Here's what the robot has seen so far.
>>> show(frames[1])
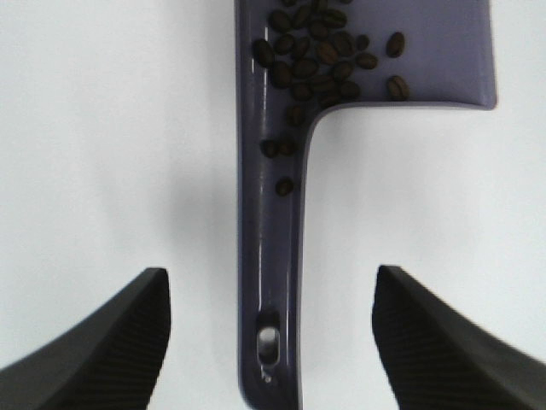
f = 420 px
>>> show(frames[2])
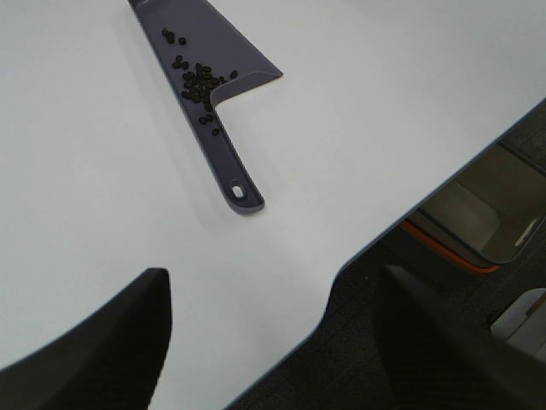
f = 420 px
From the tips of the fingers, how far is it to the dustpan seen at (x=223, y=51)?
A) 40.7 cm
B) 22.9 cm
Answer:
A)
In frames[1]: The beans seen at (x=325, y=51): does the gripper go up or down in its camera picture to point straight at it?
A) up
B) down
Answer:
A)
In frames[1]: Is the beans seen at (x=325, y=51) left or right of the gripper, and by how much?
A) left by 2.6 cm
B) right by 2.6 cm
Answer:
B)
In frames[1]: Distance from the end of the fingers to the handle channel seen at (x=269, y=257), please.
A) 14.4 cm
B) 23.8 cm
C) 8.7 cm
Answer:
C)
